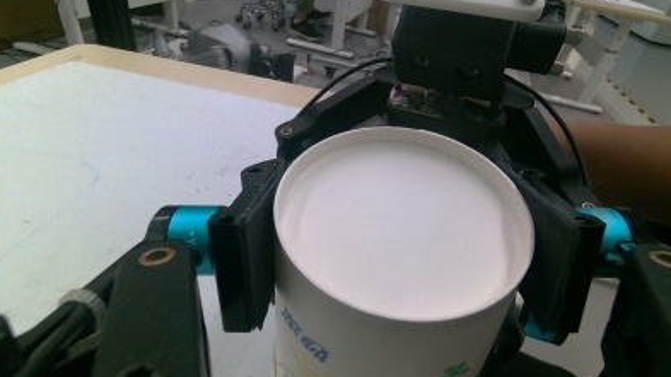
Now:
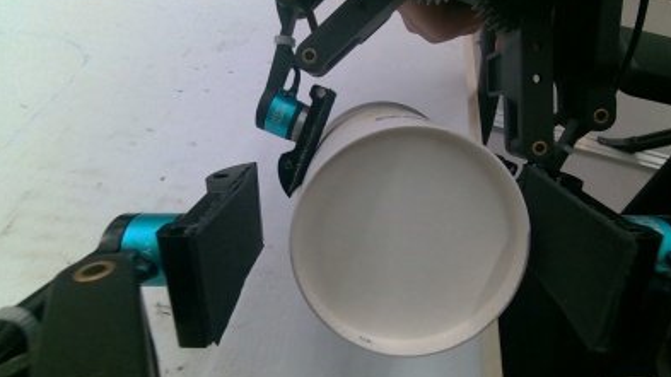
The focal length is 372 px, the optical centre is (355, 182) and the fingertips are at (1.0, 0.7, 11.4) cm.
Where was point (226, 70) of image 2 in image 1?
[225, 193]
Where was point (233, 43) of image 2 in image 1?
[234, 168]
